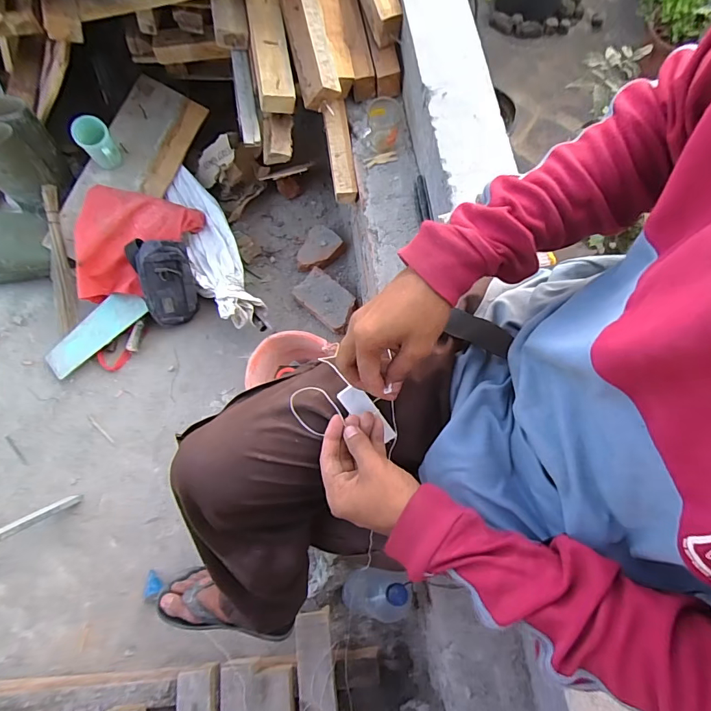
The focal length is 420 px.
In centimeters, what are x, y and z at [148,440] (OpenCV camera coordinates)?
(-55.3, 22.8, 111.6)

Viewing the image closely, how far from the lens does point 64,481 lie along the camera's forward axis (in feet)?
3.607

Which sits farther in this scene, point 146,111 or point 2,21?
point 146,111

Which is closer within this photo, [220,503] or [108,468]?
[220,503]

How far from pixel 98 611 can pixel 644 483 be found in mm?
1227

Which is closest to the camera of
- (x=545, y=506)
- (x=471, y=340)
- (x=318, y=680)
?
(x=545, y=506)

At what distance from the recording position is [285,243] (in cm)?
127.1

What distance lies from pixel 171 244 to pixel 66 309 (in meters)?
0.399

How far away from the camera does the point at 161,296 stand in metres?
1.101

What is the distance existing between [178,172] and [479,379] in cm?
120.7

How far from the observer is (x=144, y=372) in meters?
1.168

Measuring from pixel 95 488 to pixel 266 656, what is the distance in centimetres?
60.3

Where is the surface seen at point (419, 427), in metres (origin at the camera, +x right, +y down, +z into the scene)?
(0.062, 0.070, 0.407)

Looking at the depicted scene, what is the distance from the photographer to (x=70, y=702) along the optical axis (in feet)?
2.883

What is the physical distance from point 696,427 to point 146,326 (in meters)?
1.226

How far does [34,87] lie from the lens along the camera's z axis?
1.218 meters

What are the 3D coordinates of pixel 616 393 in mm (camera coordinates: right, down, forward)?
(157, 23, 251)

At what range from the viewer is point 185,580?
2.383ft

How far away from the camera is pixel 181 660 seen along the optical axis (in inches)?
37.84

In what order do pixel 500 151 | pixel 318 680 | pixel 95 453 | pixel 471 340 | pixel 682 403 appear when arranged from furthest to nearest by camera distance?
1. pixel 95 453
2. pixel 318 680
3. pixel 500 151
4. pixel 471 340
5. pixel 682 403

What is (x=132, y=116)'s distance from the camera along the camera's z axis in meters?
1.239

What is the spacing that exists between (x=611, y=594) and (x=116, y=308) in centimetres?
124.0

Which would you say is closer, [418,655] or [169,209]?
[418,655]
